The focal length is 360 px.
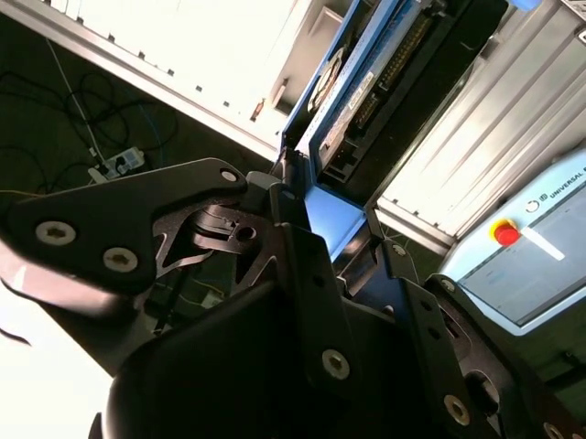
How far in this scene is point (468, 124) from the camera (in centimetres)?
47.8

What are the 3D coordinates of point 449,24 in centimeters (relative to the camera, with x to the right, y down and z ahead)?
(4.8, -5.9, 11.0)

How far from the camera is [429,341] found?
0.085m

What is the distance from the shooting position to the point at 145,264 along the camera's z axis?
0.230 feet

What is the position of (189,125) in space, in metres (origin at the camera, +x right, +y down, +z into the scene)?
(-0.371, -0.336, 1.321)

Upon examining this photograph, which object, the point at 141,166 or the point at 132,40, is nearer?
the point at 132,40

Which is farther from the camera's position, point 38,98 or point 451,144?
point 38,98

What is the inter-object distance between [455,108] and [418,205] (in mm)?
145

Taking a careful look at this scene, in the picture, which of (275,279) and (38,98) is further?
(38,98)

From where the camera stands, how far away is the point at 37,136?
53.23 inches

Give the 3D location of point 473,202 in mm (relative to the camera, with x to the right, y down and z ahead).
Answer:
(270, -22, 535)

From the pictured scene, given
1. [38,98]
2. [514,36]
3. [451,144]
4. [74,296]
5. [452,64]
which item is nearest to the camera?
[74,296]

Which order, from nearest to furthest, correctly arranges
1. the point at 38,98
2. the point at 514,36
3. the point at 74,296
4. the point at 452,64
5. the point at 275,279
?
1. the point at 74,296
2. the point at 275,279
3. the point at 452,64
4. the point at 514,36
5. the point at 38,98

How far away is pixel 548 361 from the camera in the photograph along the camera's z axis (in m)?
1.803

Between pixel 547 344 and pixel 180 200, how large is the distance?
2175mm

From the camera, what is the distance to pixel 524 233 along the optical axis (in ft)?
1.690

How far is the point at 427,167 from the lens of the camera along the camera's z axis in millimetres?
510

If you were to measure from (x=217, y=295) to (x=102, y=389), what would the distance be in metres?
1.651

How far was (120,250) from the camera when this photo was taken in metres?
0.070

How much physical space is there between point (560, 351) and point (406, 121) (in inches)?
86.55

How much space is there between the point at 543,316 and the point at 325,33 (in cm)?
55.5

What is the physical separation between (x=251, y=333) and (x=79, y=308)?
3.2 cm

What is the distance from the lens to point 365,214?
13.4 cm
